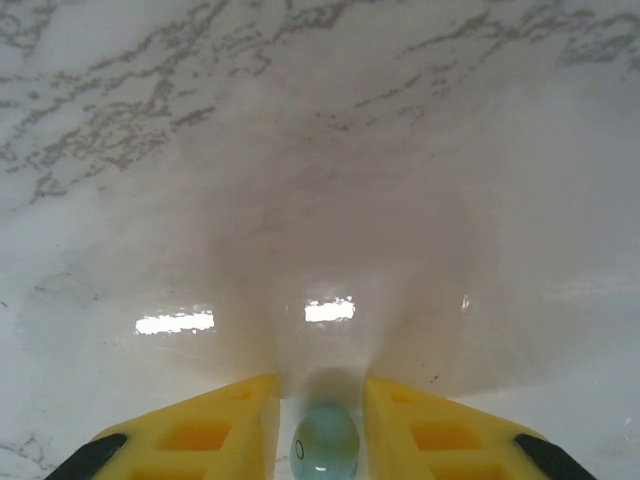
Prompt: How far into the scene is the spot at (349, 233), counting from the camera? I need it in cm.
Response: 7.3

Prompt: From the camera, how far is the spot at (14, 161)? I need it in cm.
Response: 7.0

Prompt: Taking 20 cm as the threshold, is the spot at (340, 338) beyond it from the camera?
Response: no

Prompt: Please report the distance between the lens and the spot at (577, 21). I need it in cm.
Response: 5.5

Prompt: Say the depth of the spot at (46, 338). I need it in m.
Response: 0.091

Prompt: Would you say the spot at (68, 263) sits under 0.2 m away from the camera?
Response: yes

